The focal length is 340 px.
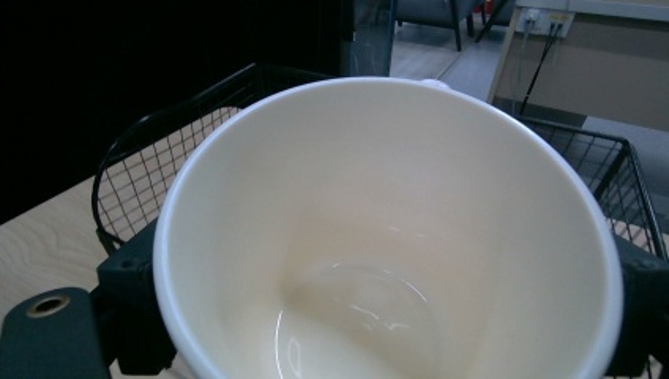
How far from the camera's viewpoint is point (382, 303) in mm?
121

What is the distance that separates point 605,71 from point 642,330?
5.236ft

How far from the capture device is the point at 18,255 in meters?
0.36

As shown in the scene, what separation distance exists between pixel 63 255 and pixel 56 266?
0.01m

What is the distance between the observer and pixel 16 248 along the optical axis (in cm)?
36.6

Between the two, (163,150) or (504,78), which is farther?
(504,78)

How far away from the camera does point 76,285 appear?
329mm

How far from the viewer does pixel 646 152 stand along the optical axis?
5.695ft

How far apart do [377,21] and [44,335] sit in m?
1.83

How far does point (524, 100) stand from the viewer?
4.673 ft

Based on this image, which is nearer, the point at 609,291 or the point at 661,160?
the point at 609,291

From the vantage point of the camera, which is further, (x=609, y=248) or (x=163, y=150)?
(x=163, y=150)

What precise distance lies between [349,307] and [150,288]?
0.07m

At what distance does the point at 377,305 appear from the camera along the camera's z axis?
12.1cm

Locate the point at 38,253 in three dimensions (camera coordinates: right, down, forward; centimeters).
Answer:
(-31.2, 6.7, 36.1)

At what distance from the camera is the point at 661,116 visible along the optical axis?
1.26 meters

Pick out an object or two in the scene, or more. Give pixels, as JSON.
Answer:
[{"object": "mug", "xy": [387, 237]}]

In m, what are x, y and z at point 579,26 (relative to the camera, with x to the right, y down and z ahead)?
(0.884, -0.589, 1.217)
